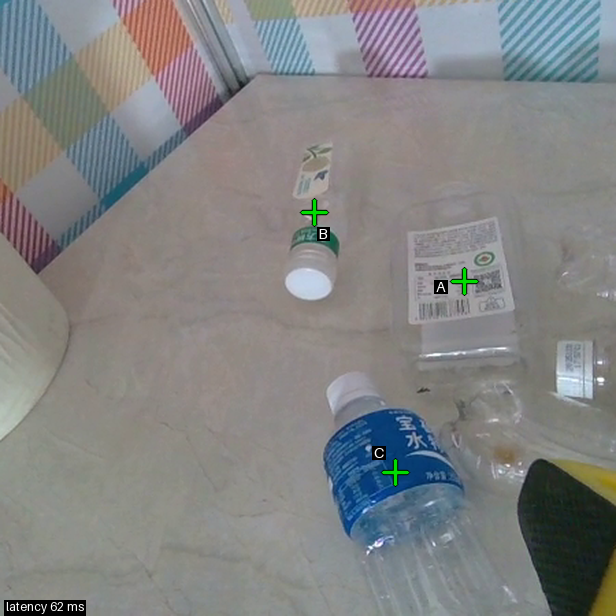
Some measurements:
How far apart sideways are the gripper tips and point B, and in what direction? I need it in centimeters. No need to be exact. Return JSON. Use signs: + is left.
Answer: {"left_cm": -5}
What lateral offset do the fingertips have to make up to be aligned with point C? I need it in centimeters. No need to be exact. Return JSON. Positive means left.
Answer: {"left_cm": -7}
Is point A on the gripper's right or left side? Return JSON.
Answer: {"value": "right"}
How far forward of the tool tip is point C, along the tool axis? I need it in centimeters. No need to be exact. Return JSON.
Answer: {"value_cm": 13}
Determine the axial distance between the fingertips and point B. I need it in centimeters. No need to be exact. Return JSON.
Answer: {"value_cm": 36}
